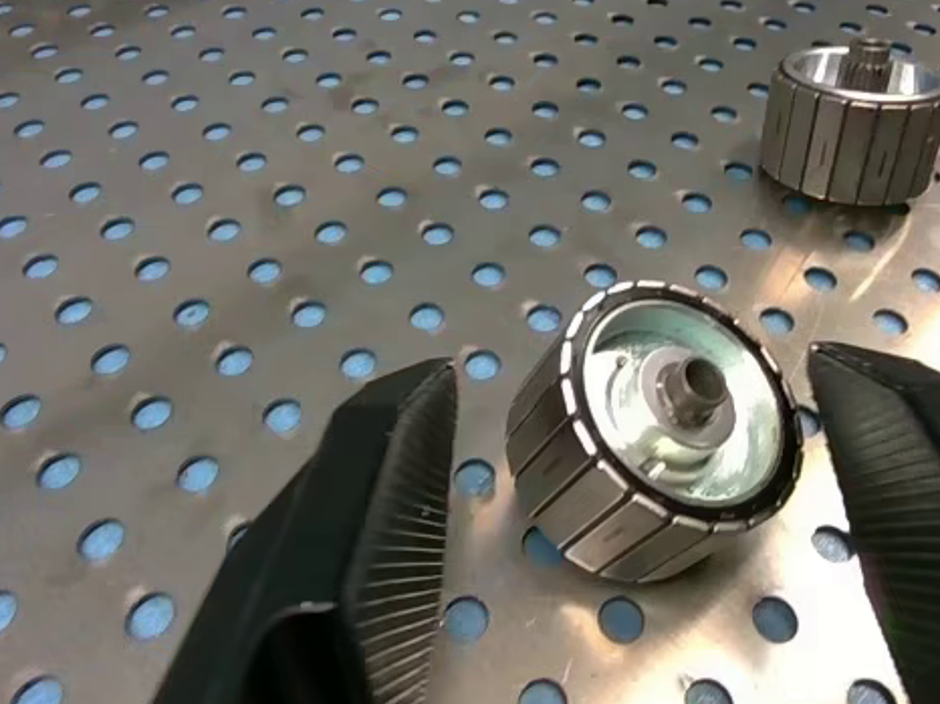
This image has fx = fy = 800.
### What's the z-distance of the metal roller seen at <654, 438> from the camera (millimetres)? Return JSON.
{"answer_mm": 112}

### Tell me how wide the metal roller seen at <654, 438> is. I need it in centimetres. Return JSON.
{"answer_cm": 4.5}

